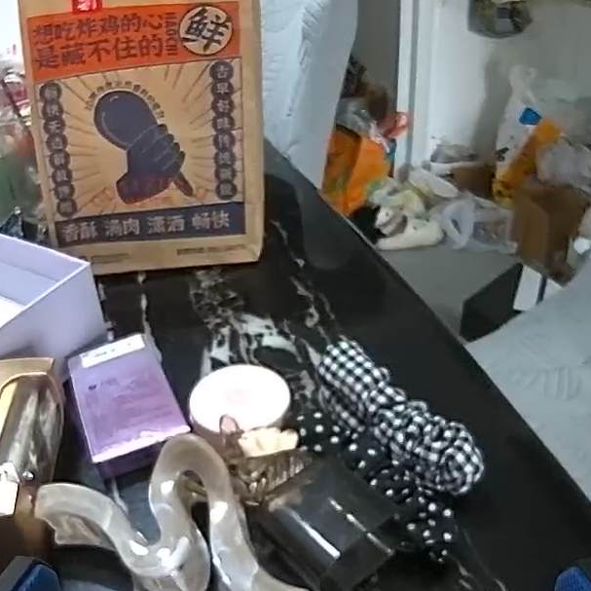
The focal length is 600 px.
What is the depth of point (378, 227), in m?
1.937
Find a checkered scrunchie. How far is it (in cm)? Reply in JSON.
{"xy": [425, 443], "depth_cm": 25.8}
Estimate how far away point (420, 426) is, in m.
0.264
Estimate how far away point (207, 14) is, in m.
0.315
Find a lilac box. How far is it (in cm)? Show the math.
Location: (128, 412)
Edge pixels: (79, 421), (171, 388)
Size in the image = √((171 − 79)² + (421 − 388)²) = 98 px
Physical size ≈ 5.2 cm
Distance = focal length × physical size / size in the image = 600 × 5.2 / 98 = 31.8 cm
